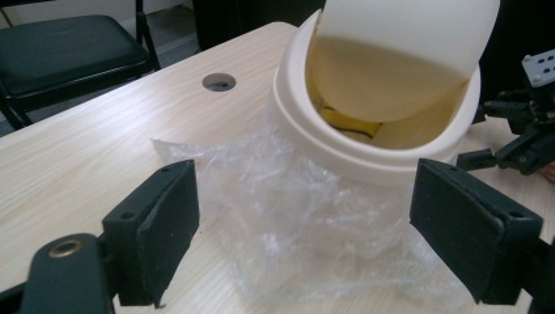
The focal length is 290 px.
the spot at x=415, y=172 or the spot at x=17, y=219 farther away - The spot at x=17, y=219
the spot at x=25, y=45 or the spot at x=58, y=131 farther away - The spot at x=25, y=45
the spot at x=440, y=81 or the spot at x=536, y=59 farther away - The spot at x=536, y=59
depth of the spot at x=428, y=42 - 0.151 m
